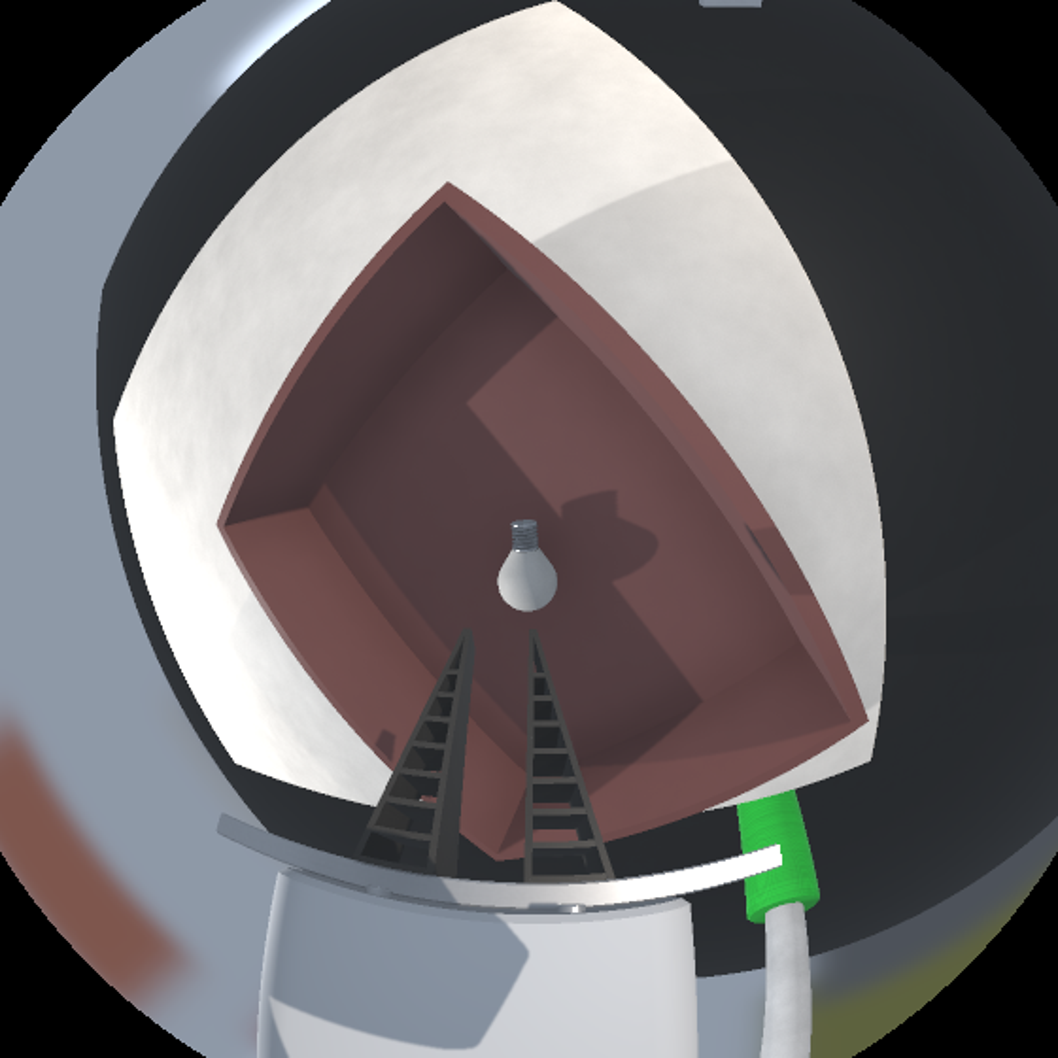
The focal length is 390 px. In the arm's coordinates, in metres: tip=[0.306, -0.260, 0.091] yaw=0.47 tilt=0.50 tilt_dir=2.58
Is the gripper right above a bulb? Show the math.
Bulb: at (528, 571)
Where the gripper would land: (565, 551)
Gap right in the picture ≈ -0.013 m
Gap up in the picture ≈ -0.003 m
Picture right, in the arm's axes = (cos(yaw), sin(yaw)) = (cos(0.47), sin(0.47)) = (0.892, 0.453)
Picture up, in the arm's axes = (-sin(yaw), cos(yaw)) = (-0.453, 0.892)
Move = gap right × picture right + gap up × picture up = -0.013 × (0.892, 0.453) + (-0.003) × (-0.453, 0.892) = (-0.010, -0.009) m
Goal = tip + move = (0.306, -0.260) + (-0.010, -0.009) = (0.296, -0.269) m
Length of the move = √((-0.010)² + (-0.009)²) = 0.013 m
Lined up (within 0.02 m)? 0.013 < 0.02, so yes
